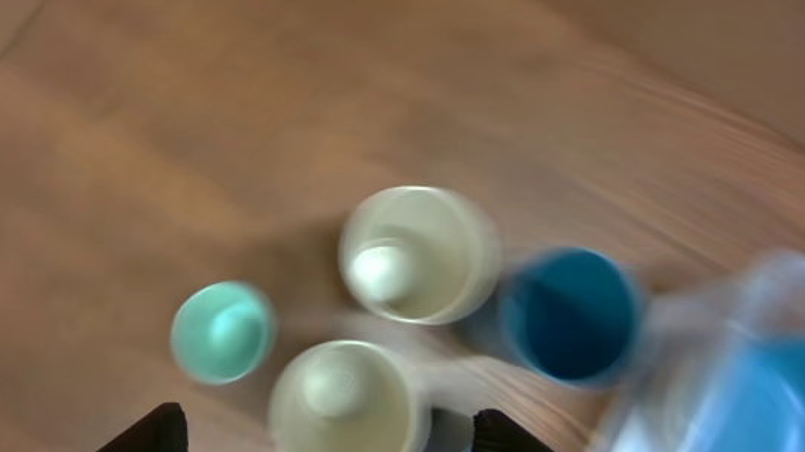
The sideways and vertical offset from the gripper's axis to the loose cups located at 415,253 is 0.075 m right and 0.128 m down.
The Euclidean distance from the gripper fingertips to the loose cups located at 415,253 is 0.371 m.
